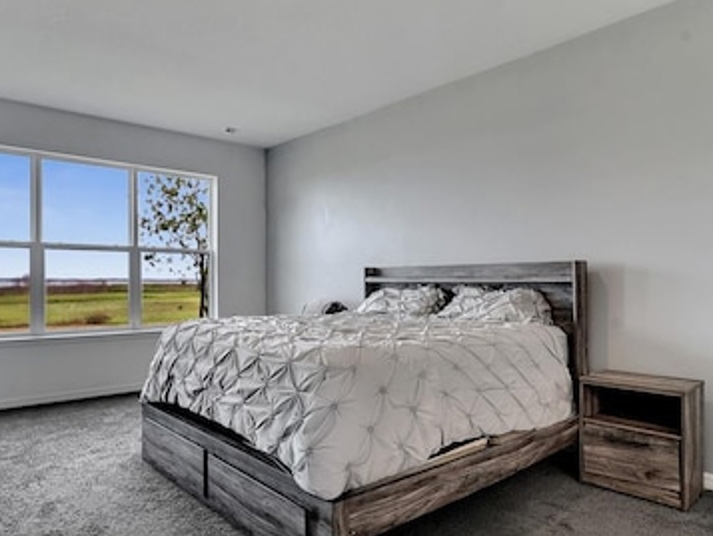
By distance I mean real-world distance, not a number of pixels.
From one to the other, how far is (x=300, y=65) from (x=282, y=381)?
2.52 m

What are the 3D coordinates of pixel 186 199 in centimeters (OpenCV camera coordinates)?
(-182, -74, 567)

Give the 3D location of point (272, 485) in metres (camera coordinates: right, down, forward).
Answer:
(-0.33, 0.86, 2.07)

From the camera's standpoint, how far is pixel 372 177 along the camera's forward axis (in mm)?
4798

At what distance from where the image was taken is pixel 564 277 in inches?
127

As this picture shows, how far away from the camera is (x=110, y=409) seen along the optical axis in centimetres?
448

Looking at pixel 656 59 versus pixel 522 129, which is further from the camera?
pixel 522 129

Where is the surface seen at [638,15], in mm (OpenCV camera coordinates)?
(1618, -1448, 3034)

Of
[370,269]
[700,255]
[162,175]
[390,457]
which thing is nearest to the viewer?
[390,457]

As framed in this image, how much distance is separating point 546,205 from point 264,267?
354 cm

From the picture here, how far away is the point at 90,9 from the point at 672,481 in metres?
3.90

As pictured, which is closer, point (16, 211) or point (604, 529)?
point (604, 529)

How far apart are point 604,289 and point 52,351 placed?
14.7ft

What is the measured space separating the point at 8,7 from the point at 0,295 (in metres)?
2.57

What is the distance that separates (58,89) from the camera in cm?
419

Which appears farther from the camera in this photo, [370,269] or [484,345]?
[370,269]

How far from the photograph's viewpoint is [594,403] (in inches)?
115

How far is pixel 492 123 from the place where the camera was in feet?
12.5

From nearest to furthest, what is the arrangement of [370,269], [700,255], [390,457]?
1. [390,457]
2. [700,255]
3. [370,269]

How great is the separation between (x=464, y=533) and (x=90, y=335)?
3.93m

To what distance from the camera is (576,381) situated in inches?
121

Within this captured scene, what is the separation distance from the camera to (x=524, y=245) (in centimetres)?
360

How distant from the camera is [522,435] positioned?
257 centimetres
